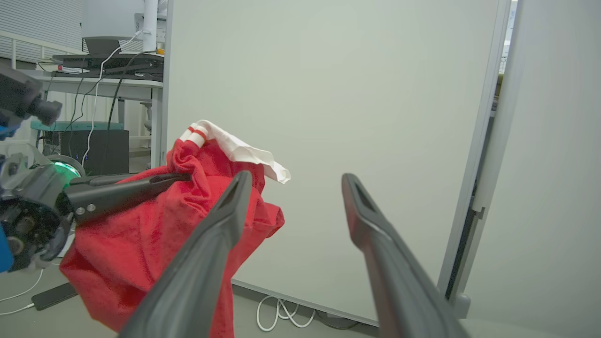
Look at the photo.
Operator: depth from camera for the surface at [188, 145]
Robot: It's about 0.173 m away.
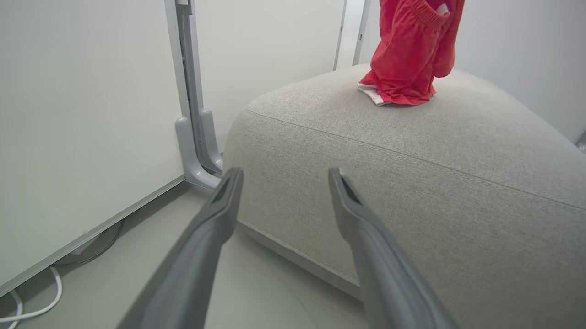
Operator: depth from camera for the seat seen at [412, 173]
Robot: It's about 0.255 m away.
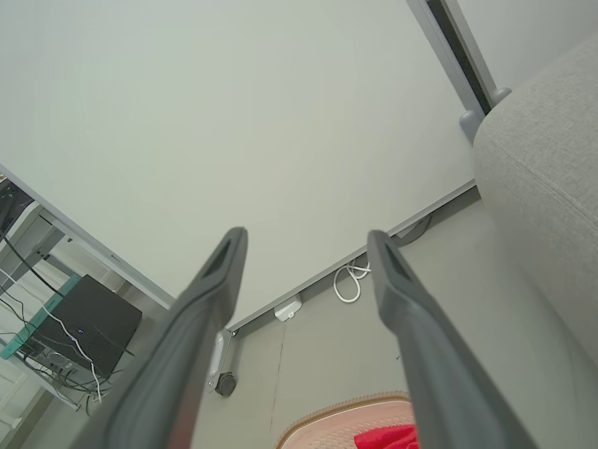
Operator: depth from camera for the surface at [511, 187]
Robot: It's about 0.330 m away.
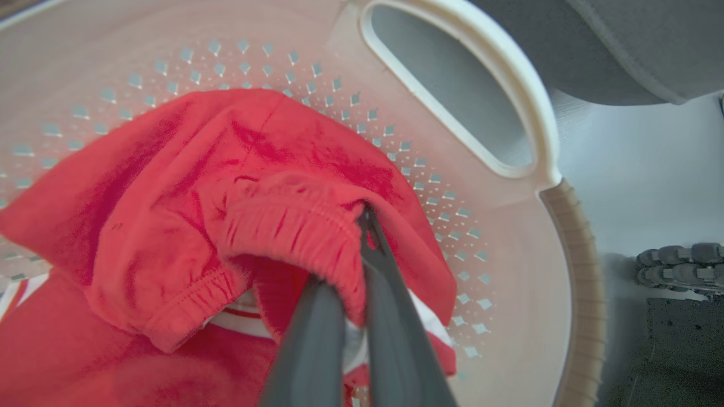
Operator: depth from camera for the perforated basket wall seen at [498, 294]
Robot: It's about 0.134 m away.
